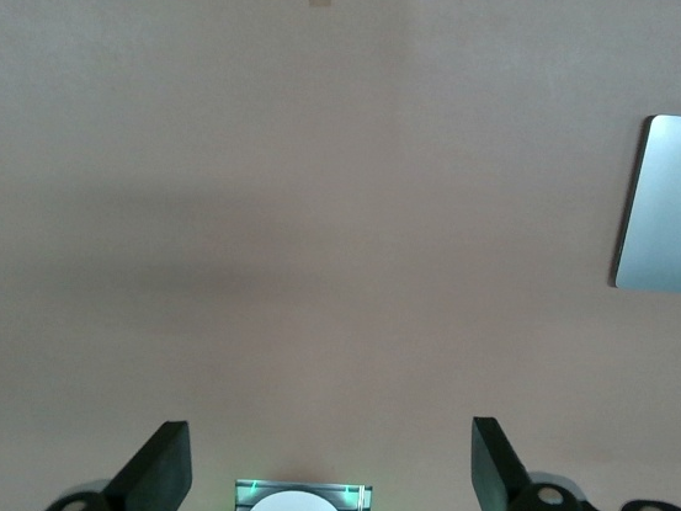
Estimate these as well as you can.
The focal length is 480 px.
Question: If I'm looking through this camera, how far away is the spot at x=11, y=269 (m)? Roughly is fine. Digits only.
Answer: 0.60

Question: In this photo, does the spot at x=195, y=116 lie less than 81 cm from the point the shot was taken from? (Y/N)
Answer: Y

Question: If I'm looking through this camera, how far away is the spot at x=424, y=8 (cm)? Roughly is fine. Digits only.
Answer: 50

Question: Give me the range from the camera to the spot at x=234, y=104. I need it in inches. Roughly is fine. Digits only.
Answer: 21

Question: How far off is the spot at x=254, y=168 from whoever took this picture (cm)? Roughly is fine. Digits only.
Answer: 56

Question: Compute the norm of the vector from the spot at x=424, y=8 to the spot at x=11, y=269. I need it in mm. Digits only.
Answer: 579

